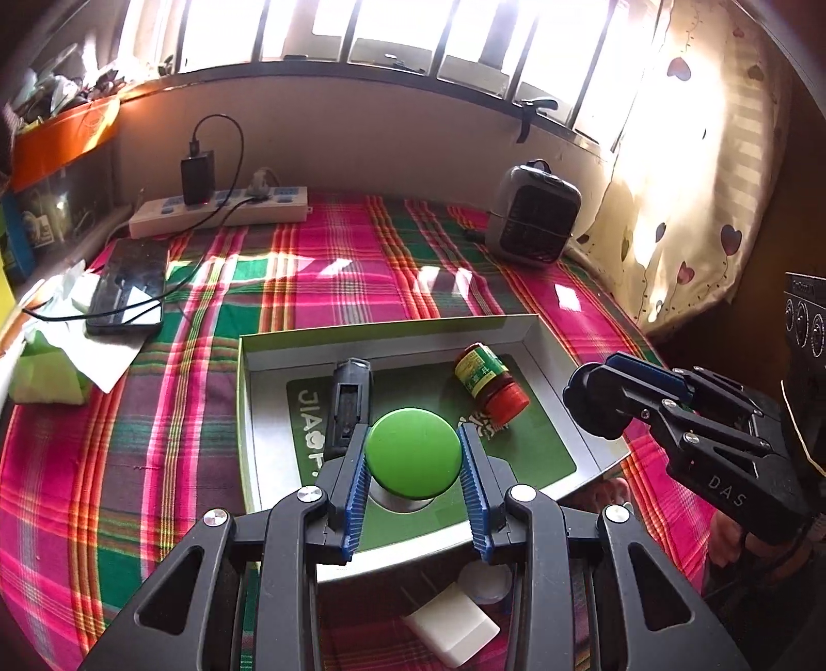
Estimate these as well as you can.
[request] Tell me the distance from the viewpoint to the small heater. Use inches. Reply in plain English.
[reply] The range from the camera to the small heater is 14.3 in.
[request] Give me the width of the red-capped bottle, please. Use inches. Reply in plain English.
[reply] The red-capped bottle is roughly 1.3 in across.
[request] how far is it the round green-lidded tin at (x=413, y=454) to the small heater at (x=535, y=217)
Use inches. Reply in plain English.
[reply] The distance separating the round green-lidded tin and the small heater is roughly 14.6 in.
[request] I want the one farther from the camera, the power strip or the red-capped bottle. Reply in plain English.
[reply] Measured from the camera, the farther of the power strip and the red-capped bottle is the power strip.
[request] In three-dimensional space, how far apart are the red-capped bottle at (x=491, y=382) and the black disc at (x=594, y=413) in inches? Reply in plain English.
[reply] As the crow flies, the red-capped bottle to the black disc is 2.9 in.
